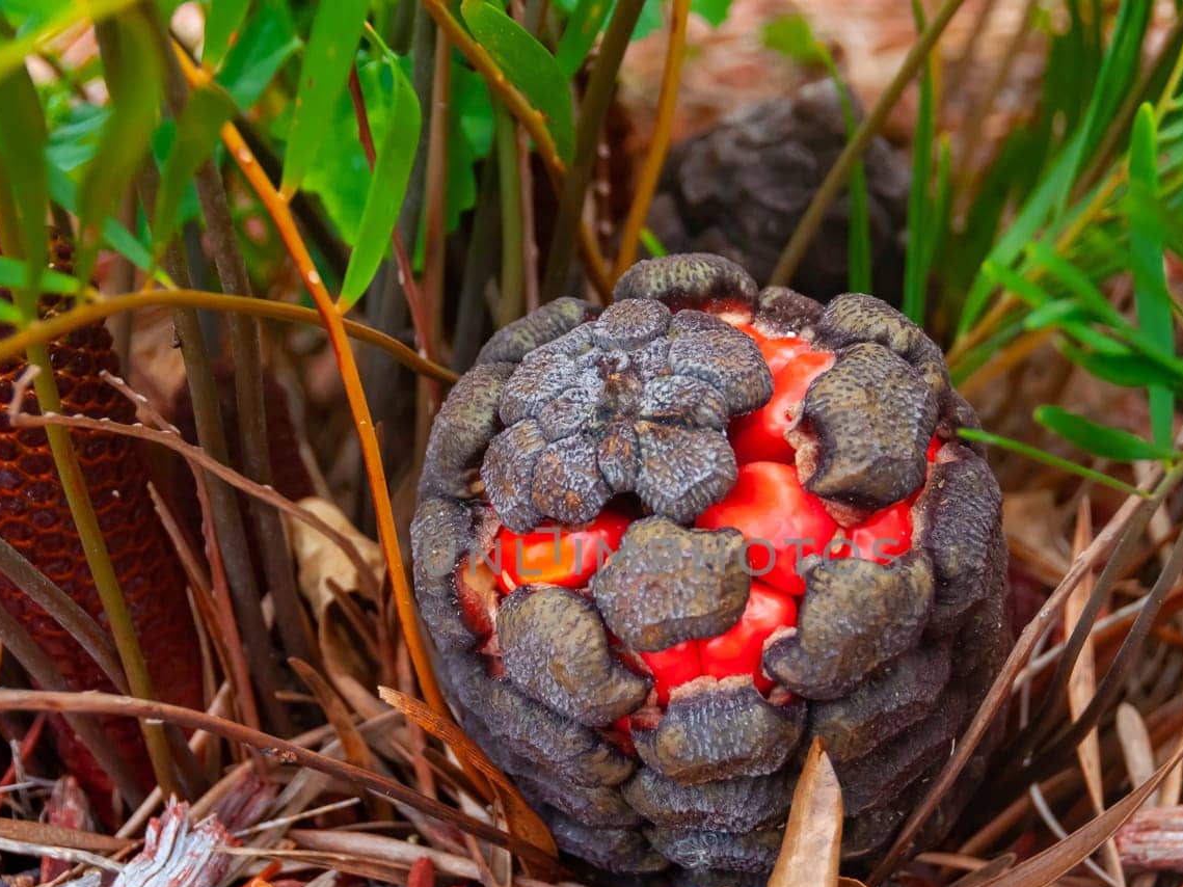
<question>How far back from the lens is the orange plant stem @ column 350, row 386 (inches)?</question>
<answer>Depth: 12.9 in.</answer>
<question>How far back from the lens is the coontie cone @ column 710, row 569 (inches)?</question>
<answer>Depth: 11.9 in.</answer>
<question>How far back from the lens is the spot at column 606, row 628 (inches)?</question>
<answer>Depth: 12.4 in.</answer>
